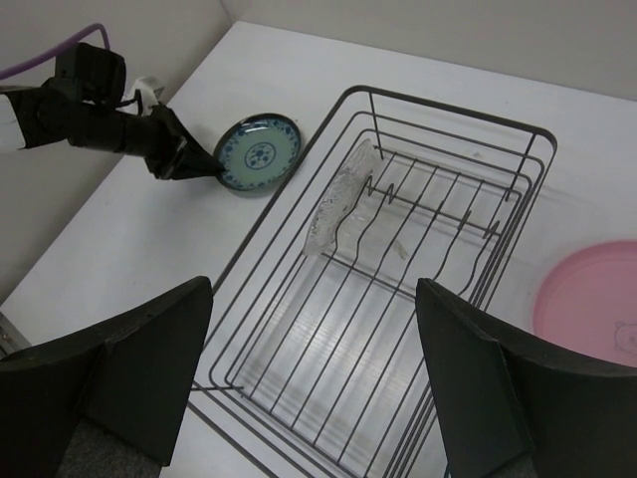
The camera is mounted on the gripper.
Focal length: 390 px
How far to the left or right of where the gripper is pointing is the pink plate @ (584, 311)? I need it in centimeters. right: 27.4 cm
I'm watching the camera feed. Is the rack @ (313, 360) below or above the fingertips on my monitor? below
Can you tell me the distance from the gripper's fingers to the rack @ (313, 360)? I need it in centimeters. 33.9 cm
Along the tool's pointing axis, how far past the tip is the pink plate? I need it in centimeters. 12.1 cm
